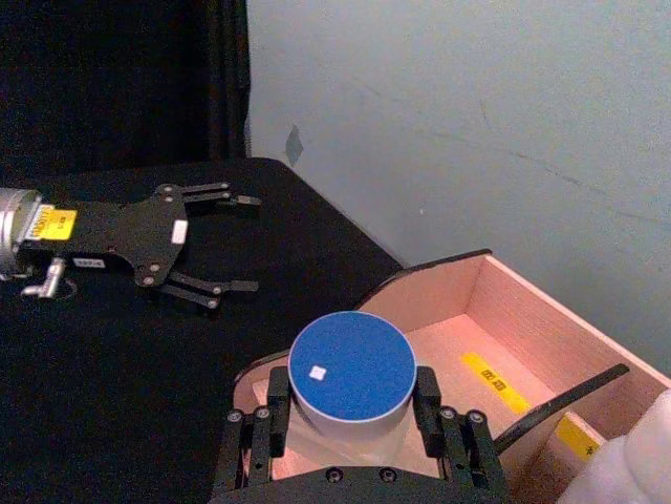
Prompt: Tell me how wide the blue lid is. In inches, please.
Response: 1.8

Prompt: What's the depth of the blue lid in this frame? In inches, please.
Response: 5.9

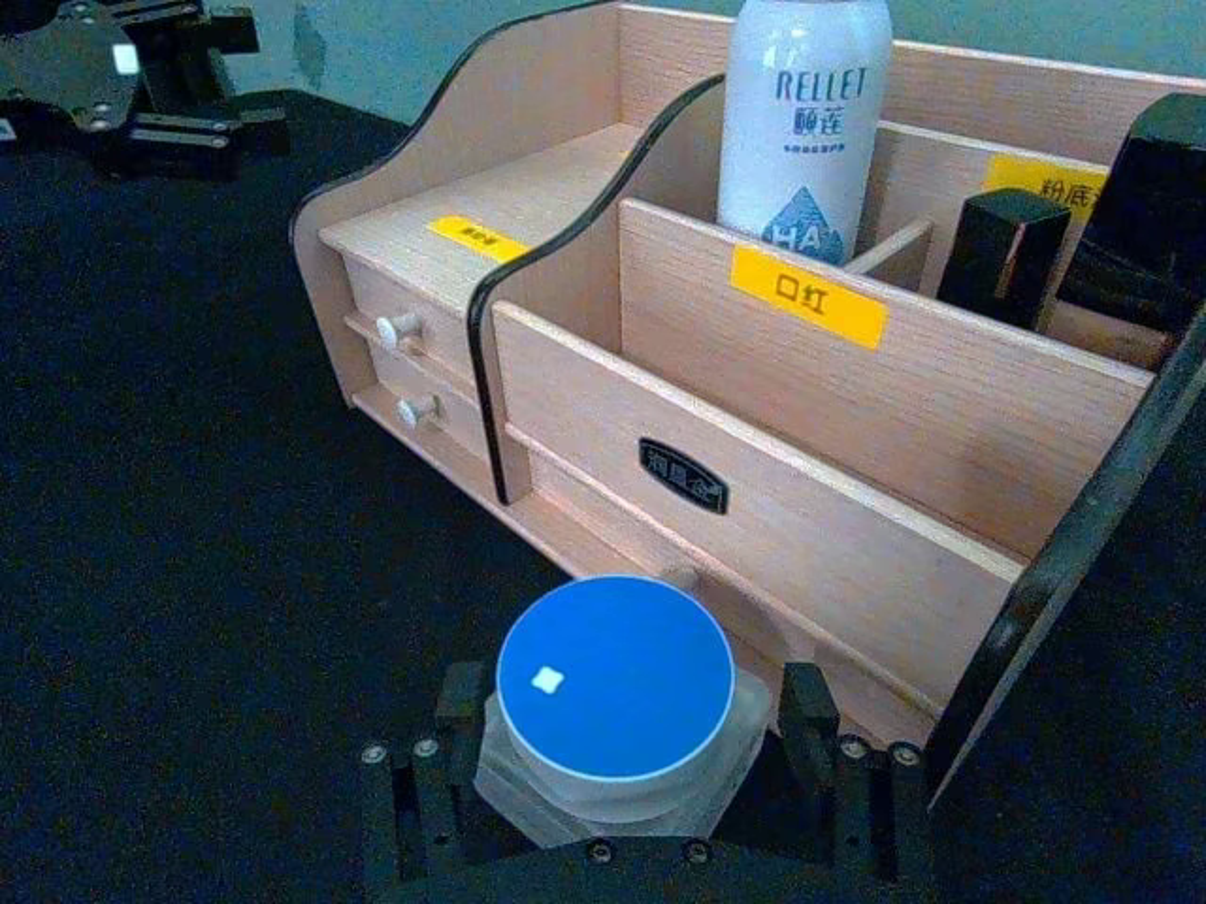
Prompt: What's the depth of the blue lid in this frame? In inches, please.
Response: 6.5

